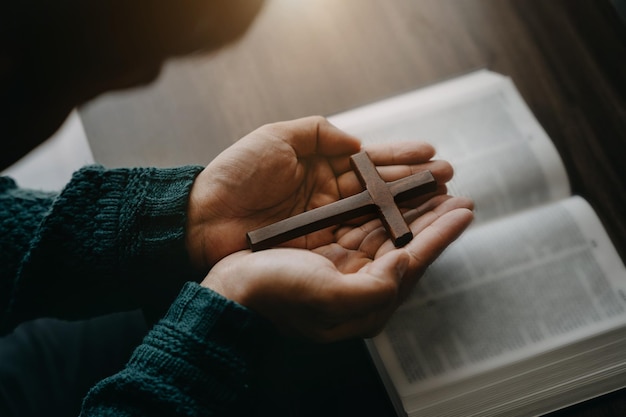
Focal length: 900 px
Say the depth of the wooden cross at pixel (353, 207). roughly 55.8 centimetres
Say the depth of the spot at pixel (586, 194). roughly 60.0 centimetres
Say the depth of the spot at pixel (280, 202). roughly 58.5 centimetres
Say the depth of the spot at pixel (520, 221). roughly 58.5 centimetres
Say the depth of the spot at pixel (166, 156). roughly 62.5 centimetres
